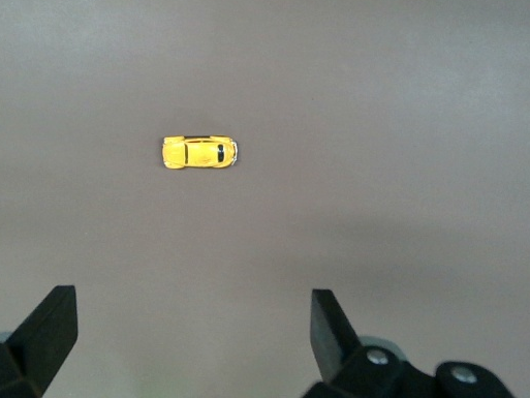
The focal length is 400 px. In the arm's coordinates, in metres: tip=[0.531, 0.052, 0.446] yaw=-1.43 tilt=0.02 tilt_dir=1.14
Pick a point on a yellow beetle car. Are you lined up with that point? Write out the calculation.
Yellow beetle car: at (215, 152)
Spot straight below the gripper: (219, 163)
Offset right in the image ≈ -0.006 m
Offset up in the image ≈ 0.017 m
Image right, in the arm's axes = (cos(yaw), sin(yaw)) = (cos(-1.43), sin(-1.43)) = (0.140, -0.990)
Image up, in the arm's axes = (-sin(yaw), cos(yaw)) = (0.990, 0.140)
Move = offset right × image right + offset up × image up = -0.006 × (0.140, -0.990) + 0.017 × (0.990, 0.140) = (0.016, 0.008) m
Target = tip + move = (0.531, 0.052) + (0.016, 0.008) = (0.547, 0.060) m
Distance to move = √(0.016² + 0.008²) = 0.018 m
Lined up (within 0.02 m)? 0.018 < 0.02, so yes
